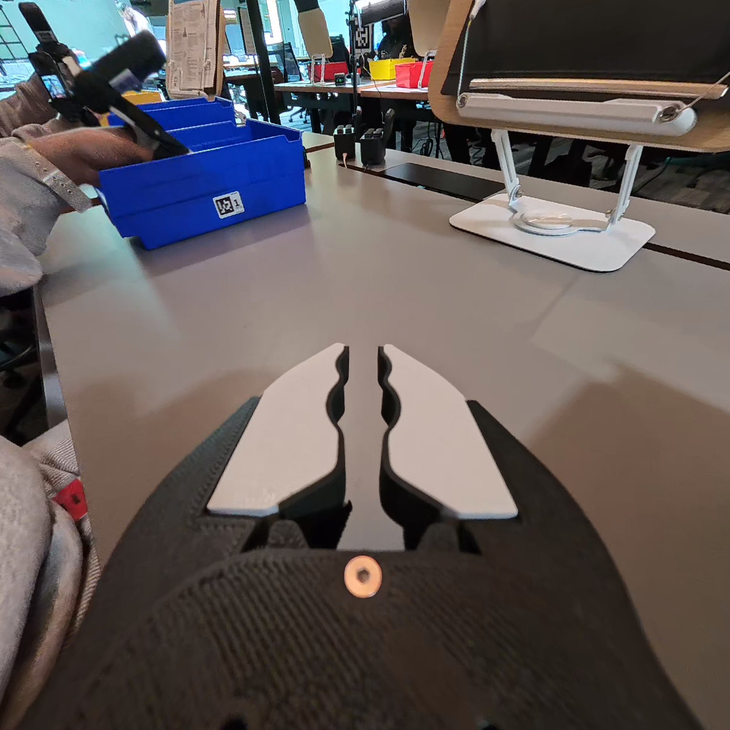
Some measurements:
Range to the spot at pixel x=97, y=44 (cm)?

401.7cm

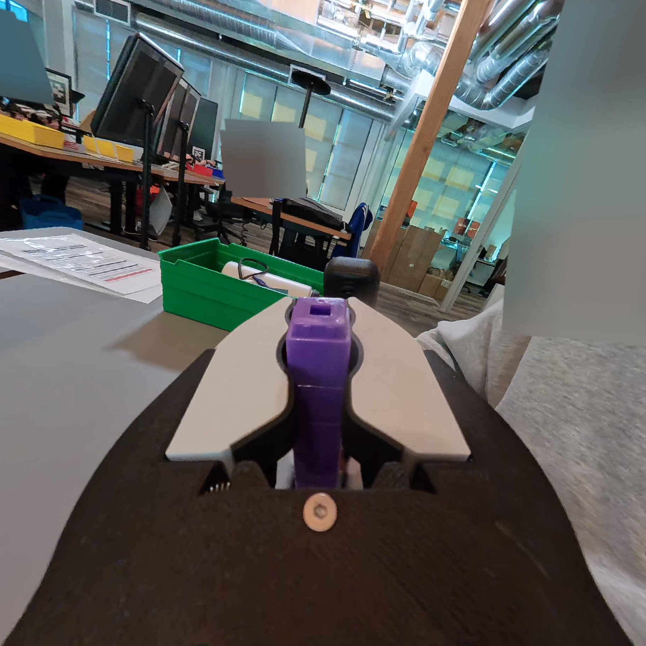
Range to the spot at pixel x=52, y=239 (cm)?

60.8cm

